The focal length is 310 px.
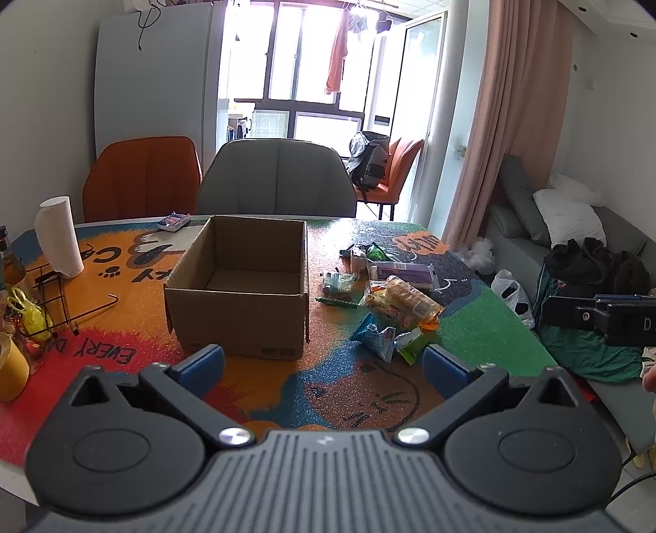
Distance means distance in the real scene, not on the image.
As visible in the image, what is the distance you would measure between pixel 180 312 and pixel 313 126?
11.024ft

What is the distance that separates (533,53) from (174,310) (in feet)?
8.800

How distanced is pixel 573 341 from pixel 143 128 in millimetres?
2264

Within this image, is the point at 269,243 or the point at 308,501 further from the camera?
the point at 269,243

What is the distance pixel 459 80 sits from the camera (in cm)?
163.0

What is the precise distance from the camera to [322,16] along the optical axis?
2.438 m

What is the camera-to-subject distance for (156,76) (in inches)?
32.17

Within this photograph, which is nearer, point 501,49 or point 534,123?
point 501,49

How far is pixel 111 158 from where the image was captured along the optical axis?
2.767 feet

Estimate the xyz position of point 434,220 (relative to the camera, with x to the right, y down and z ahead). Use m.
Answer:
(0.841, -0.416, 2.209)

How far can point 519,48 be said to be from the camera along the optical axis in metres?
1.346

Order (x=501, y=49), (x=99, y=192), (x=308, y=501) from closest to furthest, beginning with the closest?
(x=308, y=501)
(x=99, y=192)
(x=501, y=49)

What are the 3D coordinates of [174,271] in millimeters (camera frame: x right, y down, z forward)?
(-169, -4, 315)

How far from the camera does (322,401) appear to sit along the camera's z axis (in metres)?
0.318

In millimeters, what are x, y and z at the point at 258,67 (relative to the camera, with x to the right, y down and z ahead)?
(-715, -2249, 2690)

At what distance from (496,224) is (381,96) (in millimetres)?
1988

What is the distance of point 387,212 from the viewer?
8.000 ft

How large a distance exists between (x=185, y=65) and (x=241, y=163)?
495mm

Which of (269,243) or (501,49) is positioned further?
(501,49)

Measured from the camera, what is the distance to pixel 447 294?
539 mm

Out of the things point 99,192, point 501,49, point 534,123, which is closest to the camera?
point 99,192

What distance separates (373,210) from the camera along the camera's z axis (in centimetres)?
279.9

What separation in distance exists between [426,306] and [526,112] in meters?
2.293
